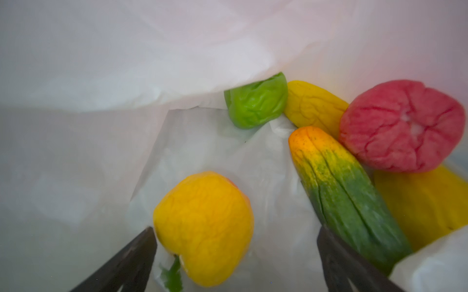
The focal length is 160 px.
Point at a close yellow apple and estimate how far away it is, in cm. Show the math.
Location: (202, 227)
Endpoints: (175, 187), (239, 261)
Apparent span = sqrt((239 - 175)^2 + (261 - 187)^2) = 98 px
Actual span: about 6.0 cm
Distance from the camera = focal length * actual span / apparent span = 160 * 6.0 / 98 = 9.8 cm
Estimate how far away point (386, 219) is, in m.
0.116
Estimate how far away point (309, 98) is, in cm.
19.4
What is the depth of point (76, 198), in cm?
15.4
